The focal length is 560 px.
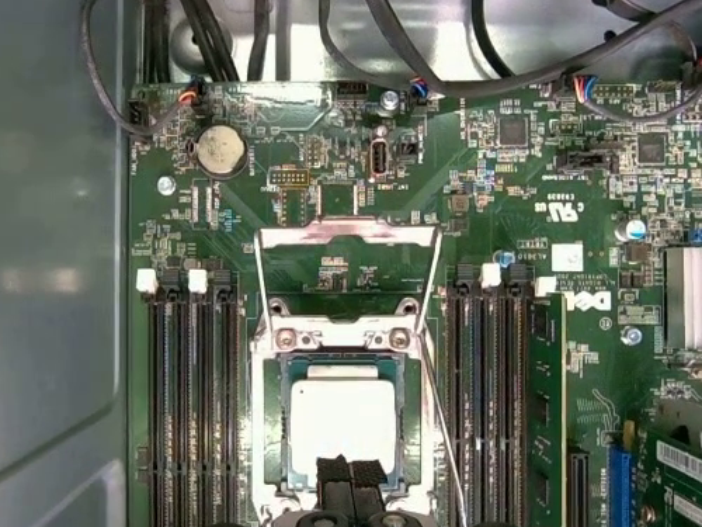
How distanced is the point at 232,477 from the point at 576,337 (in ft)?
0.509

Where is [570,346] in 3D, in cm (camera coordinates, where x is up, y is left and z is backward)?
(-3.5, -9.2, -23.8)

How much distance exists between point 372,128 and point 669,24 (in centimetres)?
12.7

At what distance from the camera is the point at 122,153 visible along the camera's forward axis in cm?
22.5

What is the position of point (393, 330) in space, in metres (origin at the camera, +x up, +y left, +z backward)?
(-0.027, -0.017, -0.226)

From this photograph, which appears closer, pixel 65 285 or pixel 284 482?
pixel 65 285

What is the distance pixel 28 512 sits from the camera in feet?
0.506

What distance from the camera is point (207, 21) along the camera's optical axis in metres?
0.242

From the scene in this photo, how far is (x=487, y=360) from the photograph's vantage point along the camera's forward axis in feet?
0.764

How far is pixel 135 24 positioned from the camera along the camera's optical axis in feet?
0.781

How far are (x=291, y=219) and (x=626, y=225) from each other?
13.7cm

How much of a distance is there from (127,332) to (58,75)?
0.347 feet

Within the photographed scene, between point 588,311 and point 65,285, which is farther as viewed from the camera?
point 588,311

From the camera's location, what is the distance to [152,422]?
0.734 ft

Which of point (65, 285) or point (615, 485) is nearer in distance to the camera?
point (65, 285)

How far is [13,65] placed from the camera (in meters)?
0.147

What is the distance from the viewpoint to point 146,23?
0.804 feet
